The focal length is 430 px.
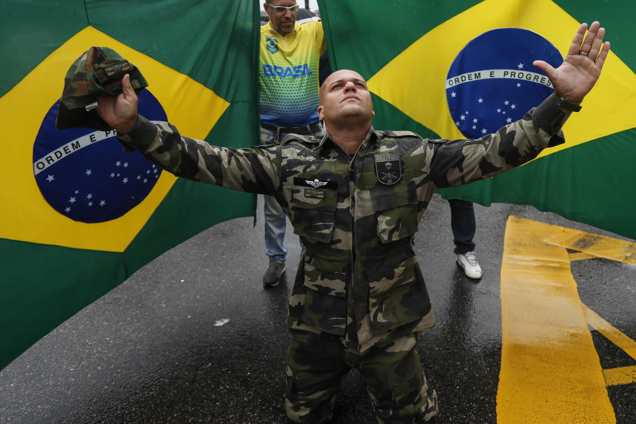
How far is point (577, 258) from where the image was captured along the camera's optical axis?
3871 mm

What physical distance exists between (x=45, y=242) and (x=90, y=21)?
44.1 inches

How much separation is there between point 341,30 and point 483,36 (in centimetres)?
97

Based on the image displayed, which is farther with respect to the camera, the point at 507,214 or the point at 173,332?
the point at 507,214

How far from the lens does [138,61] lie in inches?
95.2

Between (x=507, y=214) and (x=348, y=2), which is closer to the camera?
(x=348, y=2)

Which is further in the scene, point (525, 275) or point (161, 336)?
point (525, 275)

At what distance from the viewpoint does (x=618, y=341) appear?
110 inches

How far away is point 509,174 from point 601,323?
121cm

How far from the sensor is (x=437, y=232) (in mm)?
4531

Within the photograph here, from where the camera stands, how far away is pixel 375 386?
6.54 ft

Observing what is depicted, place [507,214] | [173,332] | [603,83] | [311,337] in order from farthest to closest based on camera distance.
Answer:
[507,214], [173,332], [603,83], [311,337]

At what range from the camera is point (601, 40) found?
5.12 ft

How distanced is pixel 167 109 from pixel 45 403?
1.83m

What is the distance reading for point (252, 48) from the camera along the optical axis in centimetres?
297

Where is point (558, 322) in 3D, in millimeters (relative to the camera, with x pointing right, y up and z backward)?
(1683, -771, -3016)

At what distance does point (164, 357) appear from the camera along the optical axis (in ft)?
9.31

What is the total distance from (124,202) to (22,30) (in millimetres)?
954

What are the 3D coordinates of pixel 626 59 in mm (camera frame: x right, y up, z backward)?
(1815, 895, -2539)

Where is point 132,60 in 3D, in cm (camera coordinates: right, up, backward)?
(-102, 84, -239)

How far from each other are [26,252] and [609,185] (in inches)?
130

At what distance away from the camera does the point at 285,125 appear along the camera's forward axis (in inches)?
126

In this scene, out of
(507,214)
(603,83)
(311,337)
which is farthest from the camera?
(507,214)
